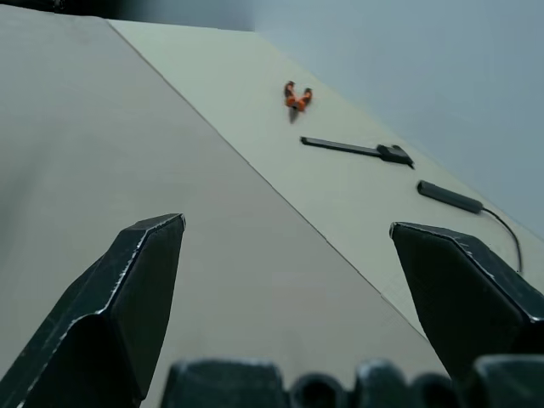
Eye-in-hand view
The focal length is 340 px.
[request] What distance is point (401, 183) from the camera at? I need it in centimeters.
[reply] 53.7 cm
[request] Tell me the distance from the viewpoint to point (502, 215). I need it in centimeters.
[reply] 54.9 cm
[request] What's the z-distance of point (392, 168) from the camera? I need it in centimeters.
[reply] 56.5 cm
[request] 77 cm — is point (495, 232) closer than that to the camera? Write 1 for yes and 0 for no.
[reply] 1
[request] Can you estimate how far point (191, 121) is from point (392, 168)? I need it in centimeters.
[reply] 33.1 cm
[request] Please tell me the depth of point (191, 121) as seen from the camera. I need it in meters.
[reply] 0.474 m
